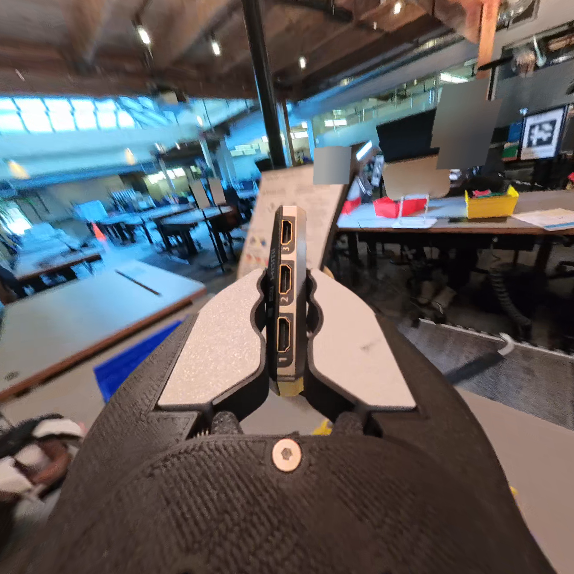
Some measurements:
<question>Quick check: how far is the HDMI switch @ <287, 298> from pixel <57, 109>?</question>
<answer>6.83 metres</answer>
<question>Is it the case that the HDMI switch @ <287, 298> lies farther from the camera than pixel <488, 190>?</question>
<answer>no</answer>
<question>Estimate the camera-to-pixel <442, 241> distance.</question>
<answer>1.40 metres</answer>
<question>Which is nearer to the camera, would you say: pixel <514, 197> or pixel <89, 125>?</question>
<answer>pixel <514, 197></answer>
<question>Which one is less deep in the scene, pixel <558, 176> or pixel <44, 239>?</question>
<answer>pixel <558, 176></answer>
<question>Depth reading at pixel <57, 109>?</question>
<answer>4.41 metres</answer>
